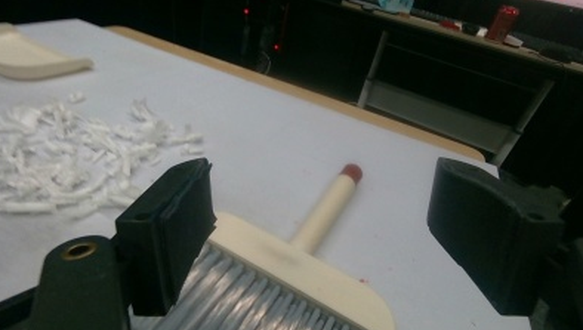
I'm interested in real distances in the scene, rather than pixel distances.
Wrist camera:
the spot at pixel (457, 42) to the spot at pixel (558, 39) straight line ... 24.0 in
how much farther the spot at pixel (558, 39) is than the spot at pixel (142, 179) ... 40.0 in
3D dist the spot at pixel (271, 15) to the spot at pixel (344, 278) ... 76.8 in
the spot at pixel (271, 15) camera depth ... 75.1 in
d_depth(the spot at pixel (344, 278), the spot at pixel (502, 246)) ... 5.9 in
